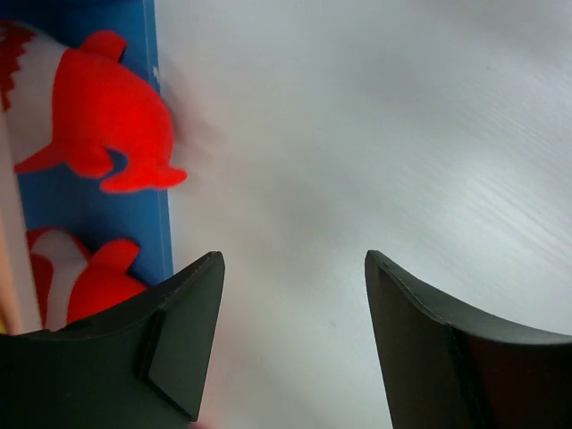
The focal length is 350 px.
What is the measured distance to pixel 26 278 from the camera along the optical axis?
21.6 centimetres

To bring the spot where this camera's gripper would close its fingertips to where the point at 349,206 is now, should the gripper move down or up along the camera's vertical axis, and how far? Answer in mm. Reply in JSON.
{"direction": "up", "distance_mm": 25}

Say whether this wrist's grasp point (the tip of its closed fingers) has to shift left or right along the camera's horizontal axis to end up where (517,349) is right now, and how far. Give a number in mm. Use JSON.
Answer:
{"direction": "right", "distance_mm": 29}

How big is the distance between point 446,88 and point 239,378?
1.034 feet

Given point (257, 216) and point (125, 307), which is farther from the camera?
point (257, 216)

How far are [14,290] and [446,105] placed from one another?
0.295m

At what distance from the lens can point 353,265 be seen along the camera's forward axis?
276 mm

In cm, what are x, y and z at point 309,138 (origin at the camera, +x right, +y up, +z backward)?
(1.5, 5.8, -26.6)

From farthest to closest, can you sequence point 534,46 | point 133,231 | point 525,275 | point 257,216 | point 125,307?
point 133,231 → point 257,216 → point 525,275 → point 534,46 → point 125,307

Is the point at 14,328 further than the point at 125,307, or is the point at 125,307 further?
the point at 14,328

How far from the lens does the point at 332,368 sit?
1.001ft

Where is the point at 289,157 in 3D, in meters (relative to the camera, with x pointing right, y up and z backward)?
(-0.001, 0.045, -0.275)

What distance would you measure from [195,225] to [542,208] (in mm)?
270

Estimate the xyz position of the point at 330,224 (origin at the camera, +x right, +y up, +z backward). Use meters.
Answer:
(0.031, -0.008, -0.276)

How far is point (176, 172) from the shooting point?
258mm

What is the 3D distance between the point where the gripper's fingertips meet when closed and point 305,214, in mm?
134

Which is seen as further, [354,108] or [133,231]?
[133,231]

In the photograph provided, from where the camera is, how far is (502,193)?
0.741 feet

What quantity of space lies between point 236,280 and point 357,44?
218 mm

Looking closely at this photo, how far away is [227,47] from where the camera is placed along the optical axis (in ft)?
0.898

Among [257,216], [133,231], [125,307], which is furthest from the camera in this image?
[133,231]

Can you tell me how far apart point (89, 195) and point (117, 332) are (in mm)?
333

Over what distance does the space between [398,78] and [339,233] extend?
0.119 metres

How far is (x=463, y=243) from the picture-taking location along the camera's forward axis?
242 millimetres

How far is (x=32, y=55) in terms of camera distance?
24.9 cm

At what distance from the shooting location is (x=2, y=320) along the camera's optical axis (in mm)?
216

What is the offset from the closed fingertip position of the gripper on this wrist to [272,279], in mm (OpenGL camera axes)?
(-17, -37, -158)
